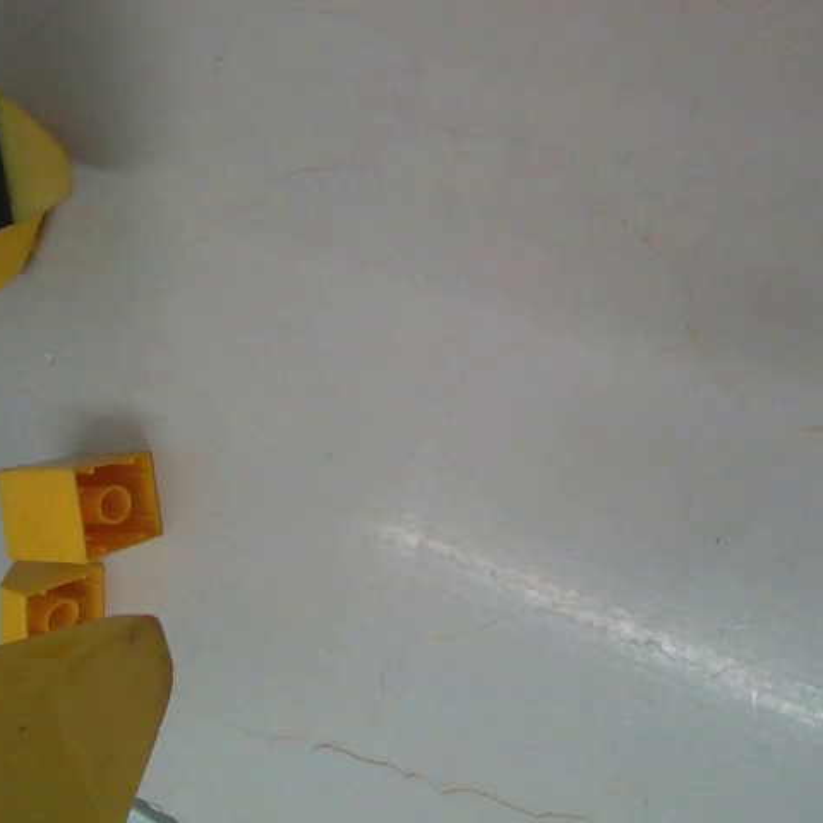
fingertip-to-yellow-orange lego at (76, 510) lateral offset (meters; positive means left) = +0.138
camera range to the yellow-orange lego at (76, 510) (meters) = 0.216
